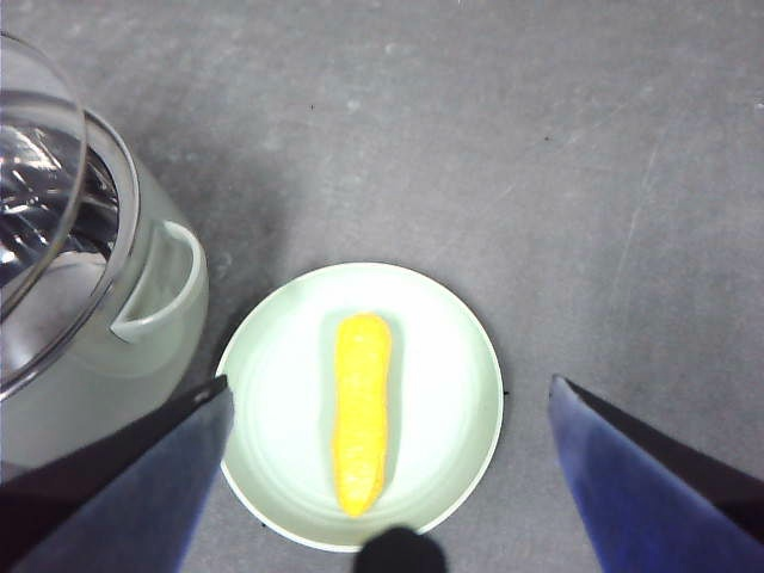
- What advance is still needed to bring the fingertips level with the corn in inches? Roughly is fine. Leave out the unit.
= 7
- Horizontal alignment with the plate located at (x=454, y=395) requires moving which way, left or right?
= right
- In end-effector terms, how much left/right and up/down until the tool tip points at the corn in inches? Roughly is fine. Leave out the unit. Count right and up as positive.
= (-1, -5)
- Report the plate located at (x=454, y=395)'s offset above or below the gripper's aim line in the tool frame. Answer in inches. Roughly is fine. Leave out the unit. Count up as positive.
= -6
